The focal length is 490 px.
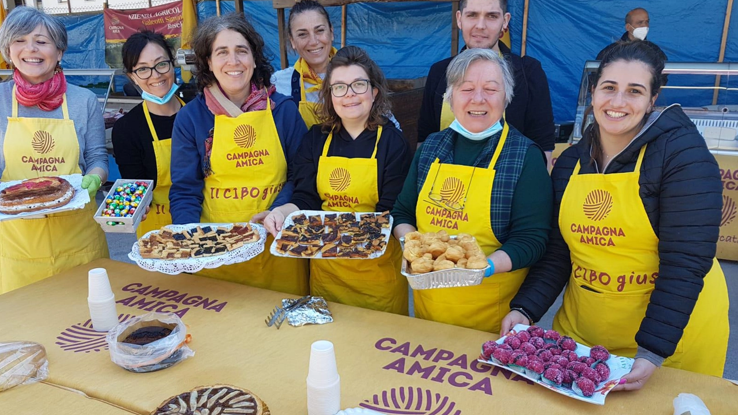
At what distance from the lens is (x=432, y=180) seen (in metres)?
2.20

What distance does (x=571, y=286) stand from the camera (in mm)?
2047

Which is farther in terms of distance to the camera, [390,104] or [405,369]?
[390,104]

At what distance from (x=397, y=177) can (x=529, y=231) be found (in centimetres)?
77

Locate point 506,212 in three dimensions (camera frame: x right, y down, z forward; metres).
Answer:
(0.58, 0.02, 2.05)

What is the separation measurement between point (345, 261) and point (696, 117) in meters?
3.64

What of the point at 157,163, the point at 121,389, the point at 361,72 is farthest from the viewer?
the point at 157,163

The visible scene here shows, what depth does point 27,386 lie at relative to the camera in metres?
1.60

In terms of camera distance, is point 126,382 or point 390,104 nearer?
point 126,382

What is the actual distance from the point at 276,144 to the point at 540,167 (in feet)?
4.63

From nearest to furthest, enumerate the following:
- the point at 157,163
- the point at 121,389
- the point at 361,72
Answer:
1. the point at 121,389
2. the point at 361,72
3. the point at 157,163

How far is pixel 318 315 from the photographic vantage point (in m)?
1.99

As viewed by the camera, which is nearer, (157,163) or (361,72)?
(361,72)

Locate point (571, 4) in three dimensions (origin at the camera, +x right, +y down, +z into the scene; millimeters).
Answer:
(2595, -2614, 6296)

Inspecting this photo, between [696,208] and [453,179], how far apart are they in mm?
886

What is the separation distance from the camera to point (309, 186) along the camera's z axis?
263cm

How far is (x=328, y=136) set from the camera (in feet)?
8.54

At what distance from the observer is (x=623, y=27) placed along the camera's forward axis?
240 inches

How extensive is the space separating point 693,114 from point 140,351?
468 centimetres

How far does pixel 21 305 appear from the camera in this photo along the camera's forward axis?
7.25 ft

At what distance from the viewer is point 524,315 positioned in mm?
1918

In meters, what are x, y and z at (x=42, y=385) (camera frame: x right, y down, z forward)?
(-1.07, 0.58, 1.60)

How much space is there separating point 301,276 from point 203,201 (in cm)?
71
